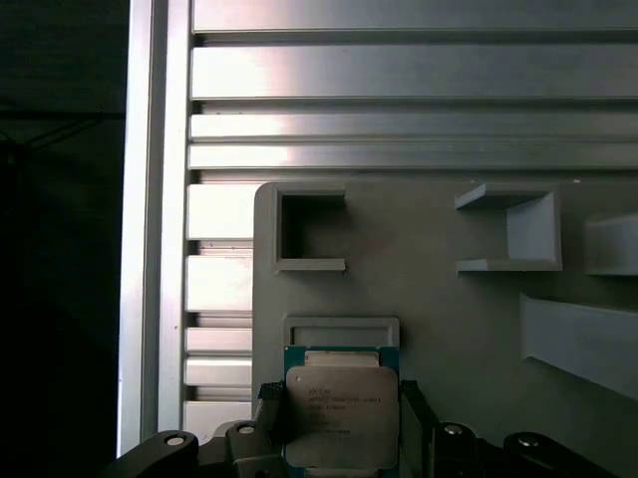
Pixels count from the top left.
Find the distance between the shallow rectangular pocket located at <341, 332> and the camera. From the viewpoint of this photo, the shallow rectangular pocket located at <341, 332> is 19.9 cm away.
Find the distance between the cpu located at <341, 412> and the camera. From the viewpoint of this photo, the cpu located at <341, 412> is 14.7 cm away.
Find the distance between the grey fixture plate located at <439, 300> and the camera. From the viewpoint of this photo, the grey fixture plate located at <439, 300> is 20.8 cm away.
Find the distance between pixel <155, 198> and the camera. From the viewpoint of this photo, pixel <155, 198> is 22.3 cm away.
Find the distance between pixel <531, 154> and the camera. From the viewpoint of this photo, pixel <531, 154> is 21.9 cm away.
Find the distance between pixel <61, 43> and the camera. From the viewpoint of this photo, pixel <61, 43> is 112.9 cm away.
